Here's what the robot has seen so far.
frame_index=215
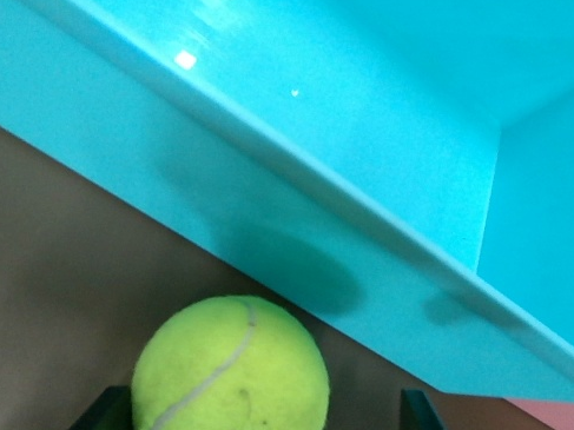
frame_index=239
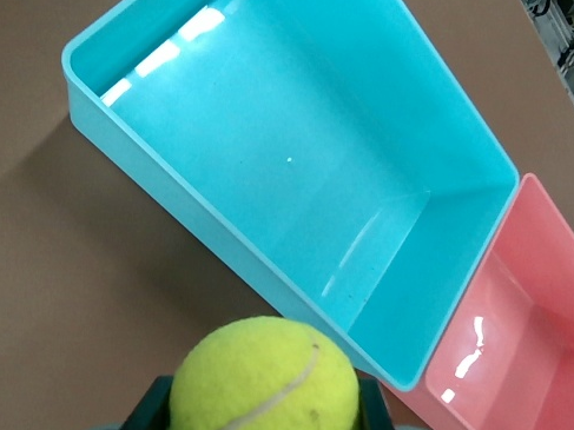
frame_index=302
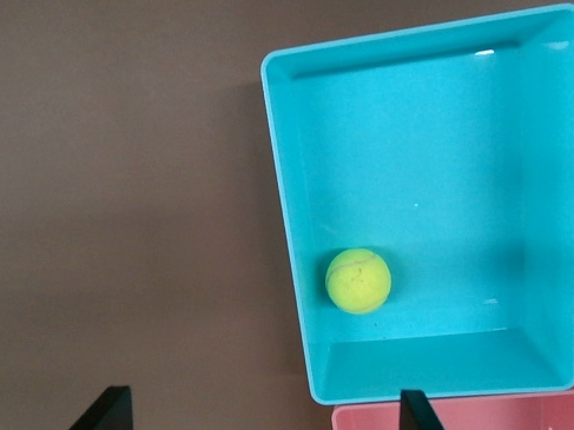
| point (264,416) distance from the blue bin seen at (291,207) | 0.295 meters |
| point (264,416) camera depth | 0.553 meters |
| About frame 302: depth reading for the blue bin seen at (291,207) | 0.409 meters |
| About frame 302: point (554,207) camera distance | 0.387 meters |
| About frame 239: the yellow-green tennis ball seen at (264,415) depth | 0.123 meters |
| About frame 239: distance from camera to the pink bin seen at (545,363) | 0.576 meters |
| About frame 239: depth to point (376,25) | 0.393 meters |
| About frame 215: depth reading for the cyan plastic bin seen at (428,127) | 0.316 meters |
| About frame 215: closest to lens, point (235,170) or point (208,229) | point (235,170) |
